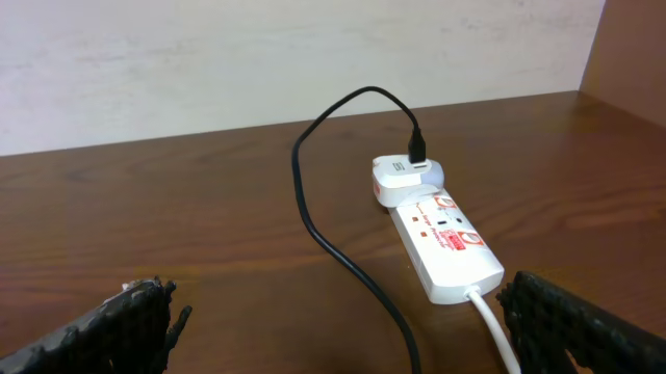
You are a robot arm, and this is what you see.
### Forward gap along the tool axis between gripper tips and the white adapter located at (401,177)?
23.1cm in the pointing direction.

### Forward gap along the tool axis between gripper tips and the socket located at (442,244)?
16.9cm in the pointing direction.

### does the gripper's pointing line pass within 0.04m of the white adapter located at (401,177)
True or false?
false

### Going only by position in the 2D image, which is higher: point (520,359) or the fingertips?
The fingertips are higher in the 2D image.

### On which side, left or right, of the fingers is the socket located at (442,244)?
The answer is right.

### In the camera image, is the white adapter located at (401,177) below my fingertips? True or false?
False.

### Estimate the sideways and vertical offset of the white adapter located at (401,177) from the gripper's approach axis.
Shift 6.8cm right and 5.8cm down.

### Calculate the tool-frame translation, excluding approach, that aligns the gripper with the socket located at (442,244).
Move 9.5cm right and 9.4cm down.

